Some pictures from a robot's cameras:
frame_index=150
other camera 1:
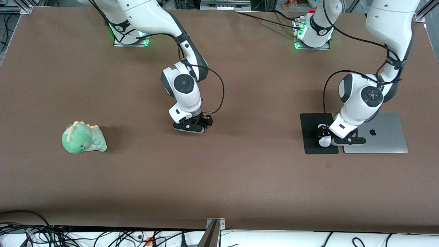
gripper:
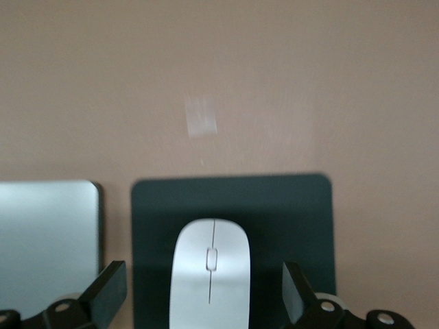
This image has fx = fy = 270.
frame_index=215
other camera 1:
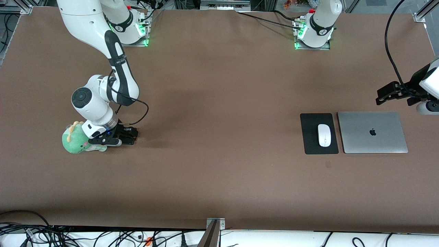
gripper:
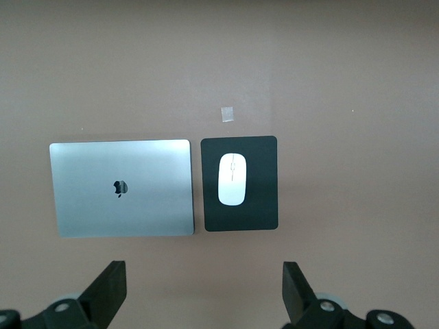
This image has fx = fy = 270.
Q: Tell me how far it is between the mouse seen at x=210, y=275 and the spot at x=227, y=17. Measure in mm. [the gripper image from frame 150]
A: 202mm
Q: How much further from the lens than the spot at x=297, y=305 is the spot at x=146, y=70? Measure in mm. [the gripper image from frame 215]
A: 436mm
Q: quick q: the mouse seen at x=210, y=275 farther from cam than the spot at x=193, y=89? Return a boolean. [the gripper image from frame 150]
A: false
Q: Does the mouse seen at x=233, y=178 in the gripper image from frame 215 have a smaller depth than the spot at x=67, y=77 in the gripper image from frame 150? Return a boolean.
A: false
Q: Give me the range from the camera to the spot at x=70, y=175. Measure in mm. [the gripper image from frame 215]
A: 575mm
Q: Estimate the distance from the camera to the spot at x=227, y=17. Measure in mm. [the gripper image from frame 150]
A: 219mm
